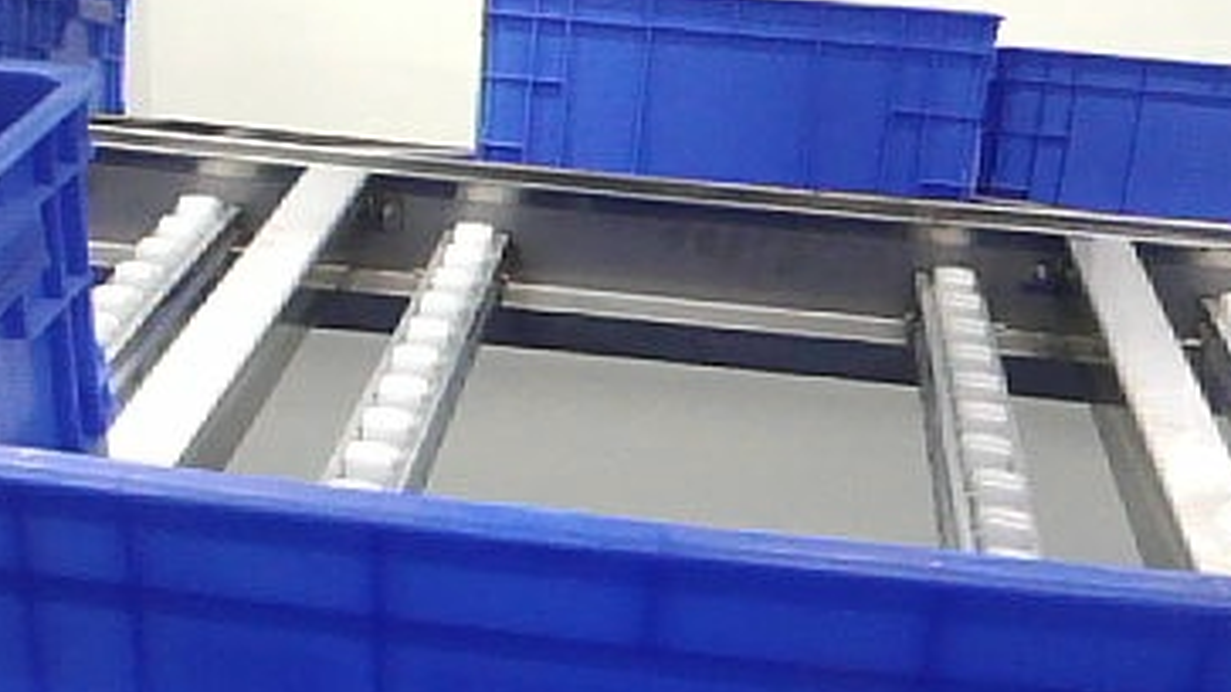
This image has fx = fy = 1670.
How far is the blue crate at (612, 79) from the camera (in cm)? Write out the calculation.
Physical size ≈ 42.6 cm
Edge pixels: (483, 68), (983, 108)
Size in the image = √((983 - 483)² + (108 - 68)²) = 502 px
Depth = focal length × physical size / size in the image = 1670 × 42.6 / 502 = 141.7 cm
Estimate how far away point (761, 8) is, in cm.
140.7
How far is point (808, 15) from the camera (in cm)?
140.4
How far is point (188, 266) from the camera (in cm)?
99.7
